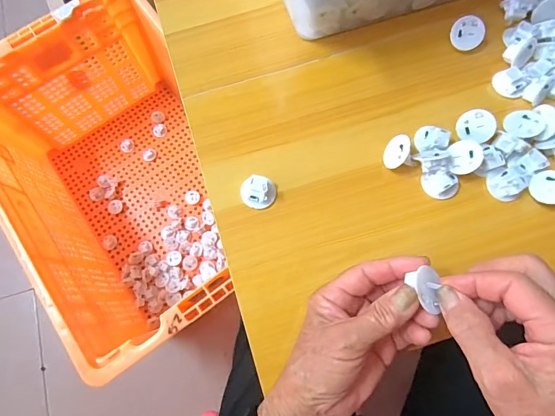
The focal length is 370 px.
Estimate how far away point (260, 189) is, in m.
0.34
